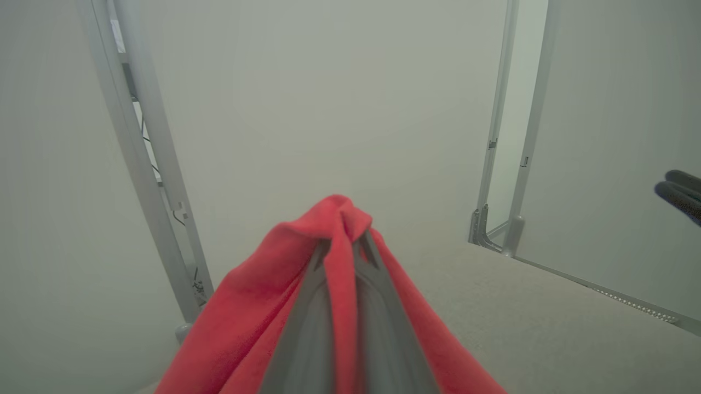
[request] How far is the spot at pixel (174,338) from where the picture was taken?
A) 21.3in B) 33.6in C) 52.9in
[reply] A)
[request] distance camera the spot at pixel (294,150)
A) 22.8in B) 43.6in
[reply] A)
[request] Estimate the distance between the camera and the spot at pixel (396,166).
A) 29.9in B) 18.0in
[reply] A)
[request] camera to the spot at pixel (143,294) distance pls
A) 34.8in B) 19.0in C) 63.7in
[reply] B)
[request] Find the distance between the spot at pixel (446,296) and the camera.
A) 7.8in B) 16.4in
[reply] B)
[request] please estimate depth for the spot at pixel (113,16)
A) 14.1in B) 61.3in C) 127.9in D) 29.4in
[reply] A)
[request] Need depth of the spot at pixel (489,91) from the camera.
A) 142.2in B) 17.5in C) 70.7in D) 35.2in
[reply] D)
